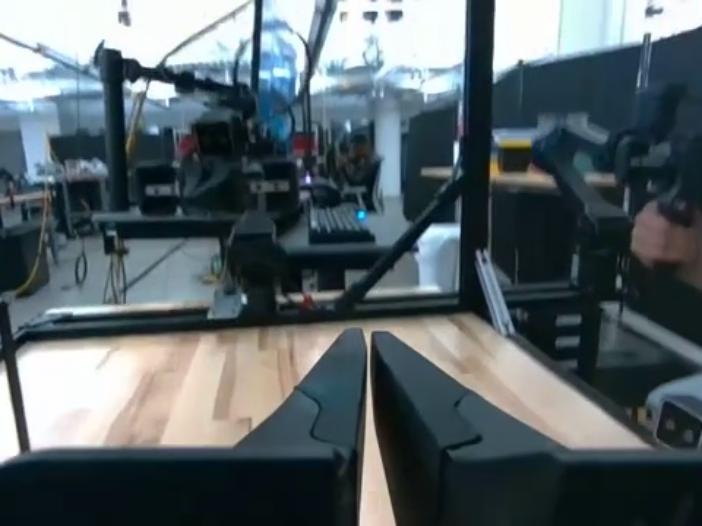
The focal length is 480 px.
[INFO] the spot at (113, 108) observed depth (cm): 112.5
[INFO] camera range to the spot at (448, 328) (cm): 75.7
[INFO] distance from camera to the spot at (288, 374) (cm): 59.1
[INFO] sensor-to-spot at (576, 348) distance (cm): 90.3
[INFO] the spot at (62, 444) z distance from camera (cm): 44.2
[INFO] viewer distance to the spot at (661, 303) (cm): 323.7
[INFO] depth of the spot at (173, 319) (cm): 77.7
